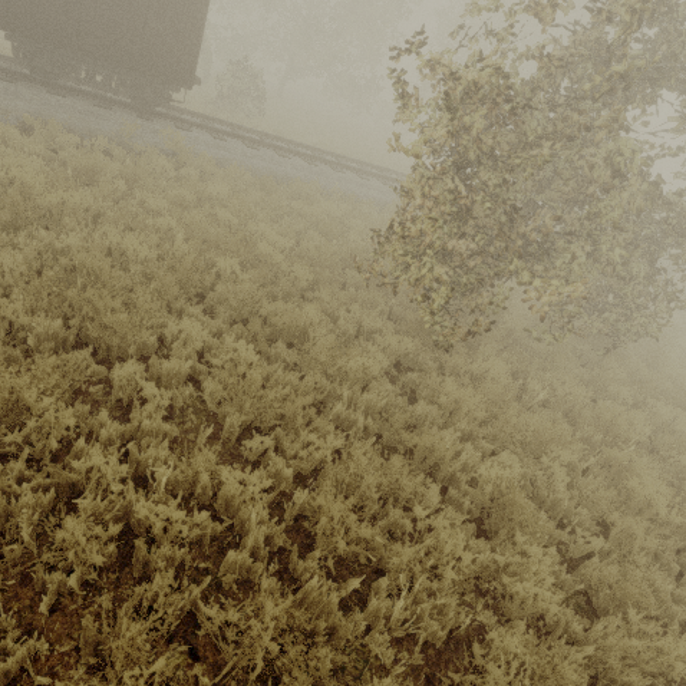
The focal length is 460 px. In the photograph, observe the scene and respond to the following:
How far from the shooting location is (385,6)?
23.5m

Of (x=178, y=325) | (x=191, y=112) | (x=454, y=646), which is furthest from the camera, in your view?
(x=191, y=112)

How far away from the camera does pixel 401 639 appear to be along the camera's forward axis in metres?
3.86

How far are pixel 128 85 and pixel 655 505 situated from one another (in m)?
14.0

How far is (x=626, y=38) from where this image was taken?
5598 mm

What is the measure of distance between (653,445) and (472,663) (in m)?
6.56

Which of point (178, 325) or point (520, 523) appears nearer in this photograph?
point (520, 523)

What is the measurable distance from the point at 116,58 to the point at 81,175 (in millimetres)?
4063

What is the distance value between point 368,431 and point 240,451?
160 centimetres

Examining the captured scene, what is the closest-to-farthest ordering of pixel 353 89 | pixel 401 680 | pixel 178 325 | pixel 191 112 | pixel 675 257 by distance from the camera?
pixel 401 680 → pixel 178 325 → pixel 675 257 → pixel 191 112 → pixel 353 89

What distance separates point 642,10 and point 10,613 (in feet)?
27.7

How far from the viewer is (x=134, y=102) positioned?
1165 centimetres

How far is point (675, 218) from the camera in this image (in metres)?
9.23

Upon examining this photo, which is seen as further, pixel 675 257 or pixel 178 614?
pixel 675 257

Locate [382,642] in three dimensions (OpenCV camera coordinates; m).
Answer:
(0.28, 2.21, 3.59)

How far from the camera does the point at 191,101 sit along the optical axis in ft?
57.8

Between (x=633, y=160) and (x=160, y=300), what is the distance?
7582mm

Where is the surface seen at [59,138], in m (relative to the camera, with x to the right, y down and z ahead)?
(-5.89, -4.25, 8.92)

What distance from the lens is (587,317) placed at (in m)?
9.58

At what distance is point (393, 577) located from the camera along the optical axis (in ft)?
13.3

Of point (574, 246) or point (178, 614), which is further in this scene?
point (574, 246)

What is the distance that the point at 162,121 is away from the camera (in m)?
12.2

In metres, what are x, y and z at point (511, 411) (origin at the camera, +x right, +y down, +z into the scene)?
(2.18, 0.87, 6.22)
